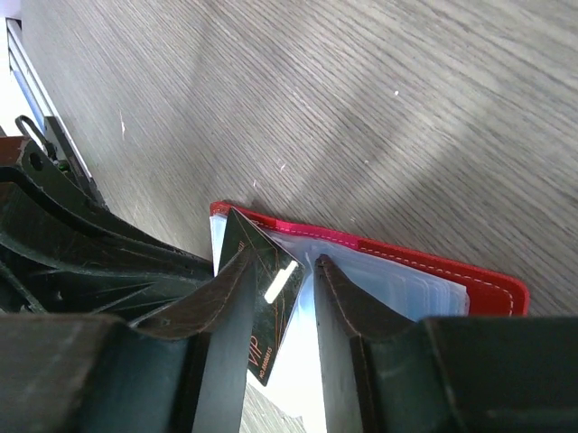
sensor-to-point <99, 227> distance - 165 millimeters
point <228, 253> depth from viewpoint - 180 millimeters
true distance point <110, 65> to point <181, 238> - 154 millimeters
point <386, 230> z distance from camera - 130 millimeters
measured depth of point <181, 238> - 248 millimeters
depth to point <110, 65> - 279 millimeters
